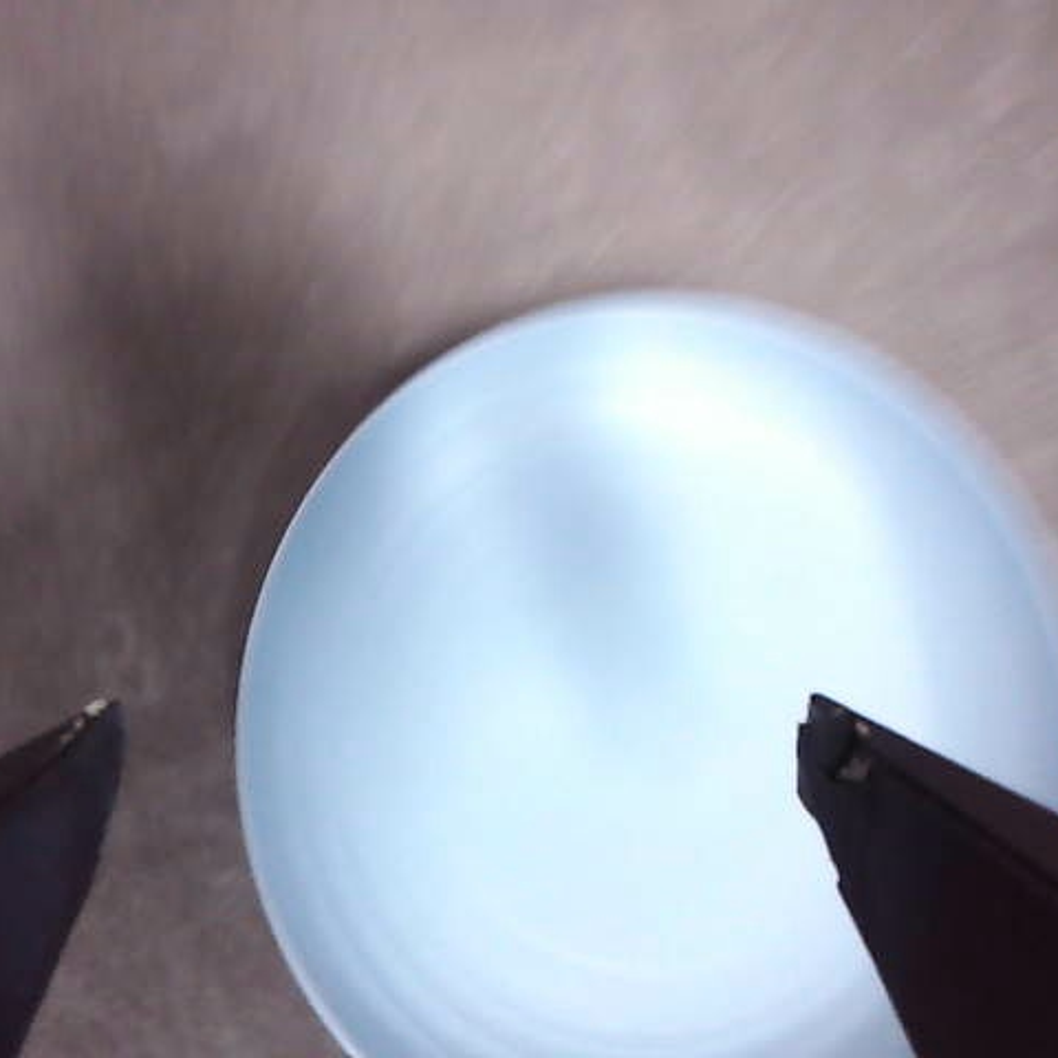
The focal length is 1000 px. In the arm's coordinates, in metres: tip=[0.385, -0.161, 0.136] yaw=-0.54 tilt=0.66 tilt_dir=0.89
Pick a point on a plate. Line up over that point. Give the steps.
Plate: at (567, 589)
Going straight down, the gripper lands at: (417, 805)
Offset right in the image ~ 0.038 m
Offset up in the image ~ 0.053 m
Image right, in the arm's axes = (cos(yaw), sin(yaw)) = (cos(-0.54), sin(-0.54)) = (0.858, -0.514)
Image up, in the arm's axes = (-sin(yaw), cos(yaw)) = (0.514, 0.858)
Move = offset right * image right + offset up * image up = 0.038 * (0.858, -0.514) + 0.053 * (0.514, 0.858) = (0.060, 0.026) m
New position = tip + move = (0.385, -0.161) + (0.060, 0.026) = (0.445, -0.135) m
Distance to move = sqrt(0.060**2 + 0.026**2) = 0.065 m
Lined up before the move (within 0.02 m)? 0.065 >= 0.02, so no
